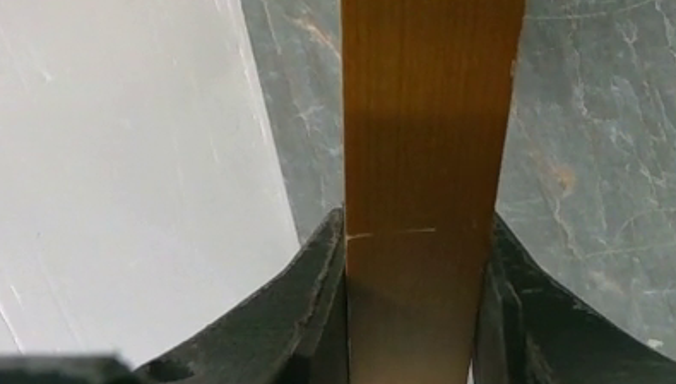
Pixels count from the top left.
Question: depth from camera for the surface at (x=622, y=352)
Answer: About 7.7 cm

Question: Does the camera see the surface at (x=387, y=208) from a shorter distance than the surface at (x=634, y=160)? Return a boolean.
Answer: True

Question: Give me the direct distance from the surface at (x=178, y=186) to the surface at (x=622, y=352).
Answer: About 53.0 cm

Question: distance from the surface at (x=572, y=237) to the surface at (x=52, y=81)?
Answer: About 34.9 cm

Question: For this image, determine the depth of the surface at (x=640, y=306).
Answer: About 45.9 cm

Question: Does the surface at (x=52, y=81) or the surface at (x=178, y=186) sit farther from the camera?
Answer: The surface at (x=178, y=186)

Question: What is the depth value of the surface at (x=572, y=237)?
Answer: About 46.7 cm

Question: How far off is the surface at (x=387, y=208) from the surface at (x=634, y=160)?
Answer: About 34.0 cm

